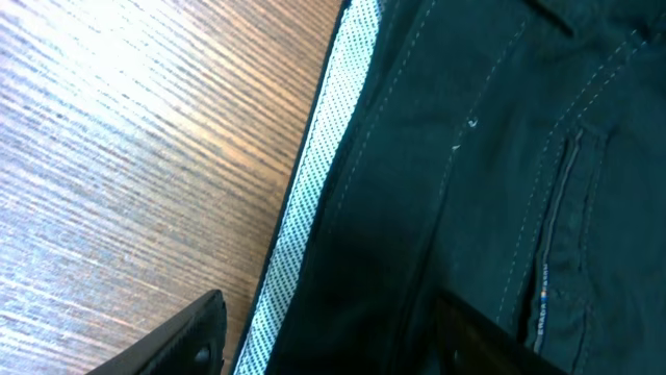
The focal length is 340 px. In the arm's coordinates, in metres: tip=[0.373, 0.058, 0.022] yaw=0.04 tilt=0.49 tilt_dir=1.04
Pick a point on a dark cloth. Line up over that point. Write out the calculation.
Dark cloth: at (493, 202)
Spot straight below the gripper: (309, 278)
Error right in the image ~ 0.077 m
Error up in the image ~ 0.027 m
Image right, in the arm's axes = (cos(yaw), sin(yaw)) = (cos(0.04), sin(0.04)) = (0.999, 0.040)
Image up, in the arm's axes = (-sin(yaw), cos(yaw)) = (-0.040, 0.999)
Move = error right * image right + error up * image up = 0.077 * (0.999, 0.040) + 0.027 * (-0.040, 0.999) = (0.076, 0.030) m
Goal = tip + move = (0.373, 0.058) + (0.076, 0.030) = (0.449, 0.088) m
Length of the move = sqrt(0.076**2 + 0.030**2) = 0.082 m
Lined up before moving (within 0.02 m)? 0.082 >= 0.02, so no
